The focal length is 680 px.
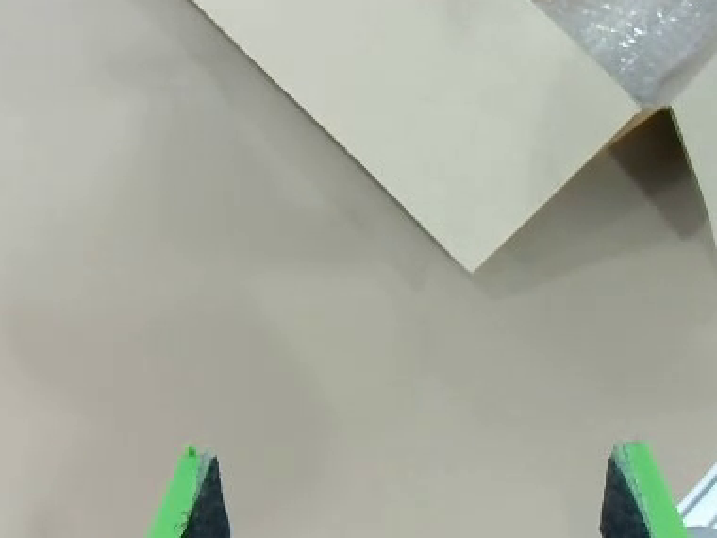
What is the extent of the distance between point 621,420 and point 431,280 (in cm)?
14.8

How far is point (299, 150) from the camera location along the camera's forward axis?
0.41 m

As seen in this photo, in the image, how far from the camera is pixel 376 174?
0.38 meters

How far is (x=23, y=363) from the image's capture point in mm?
403

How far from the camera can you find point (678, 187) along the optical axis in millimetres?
408

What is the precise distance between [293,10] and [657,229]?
10.23 inches

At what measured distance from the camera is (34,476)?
0.40 metres

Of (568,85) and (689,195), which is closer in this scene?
(568,85)

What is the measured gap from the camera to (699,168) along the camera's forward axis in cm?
32.4

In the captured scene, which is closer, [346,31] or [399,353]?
[346,31]

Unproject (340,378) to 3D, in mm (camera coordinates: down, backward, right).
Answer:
(64, -400, -11)

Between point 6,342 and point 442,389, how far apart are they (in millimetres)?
280

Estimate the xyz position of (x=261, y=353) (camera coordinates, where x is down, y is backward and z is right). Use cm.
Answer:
(5.0, -40.2, -5.8)

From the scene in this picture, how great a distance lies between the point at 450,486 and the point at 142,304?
8.51 inches

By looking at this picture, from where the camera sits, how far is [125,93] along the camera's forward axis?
1.372 feet

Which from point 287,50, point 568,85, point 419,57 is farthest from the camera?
point 287,50

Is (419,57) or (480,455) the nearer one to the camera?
(419,57)

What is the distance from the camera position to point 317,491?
394mm

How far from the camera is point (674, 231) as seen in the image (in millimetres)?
405

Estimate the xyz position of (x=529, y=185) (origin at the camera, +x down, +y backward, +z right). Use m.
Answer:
(-0.043, -0.346, 0.088)

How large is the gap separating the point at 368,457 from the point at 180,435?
11.5 cm

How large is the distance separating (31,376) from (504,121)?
0.33 metres

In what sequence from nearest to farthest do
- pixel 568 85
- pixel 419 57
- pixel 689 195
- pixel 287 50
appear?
1. pixel 568 85
2. pixel 419 57
3. pixel 287 50
4. pixel 689 195
